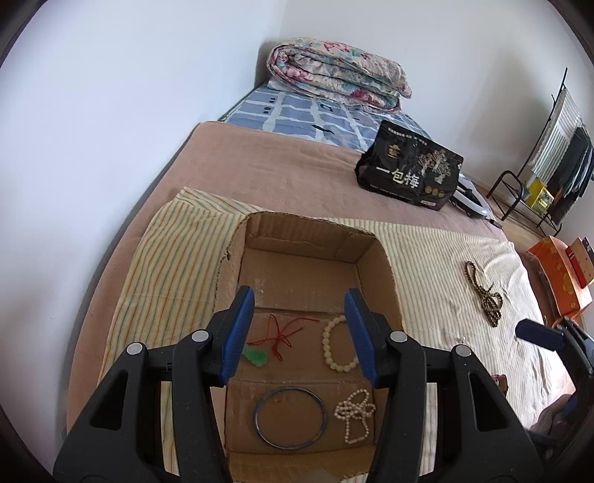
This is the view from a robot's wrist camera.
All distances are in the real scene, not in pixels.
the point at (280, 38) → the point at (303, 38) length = 42.2 centimeters
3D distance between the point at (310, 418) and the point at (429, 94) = 191.9 centimeters
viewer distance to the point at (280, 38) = 103.9 centimeters
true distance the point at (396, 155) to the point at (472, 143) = 185.1 centimeters
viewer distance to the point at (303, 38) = 78.3 centimeters
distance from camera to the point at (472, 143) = 148.7 centimeters
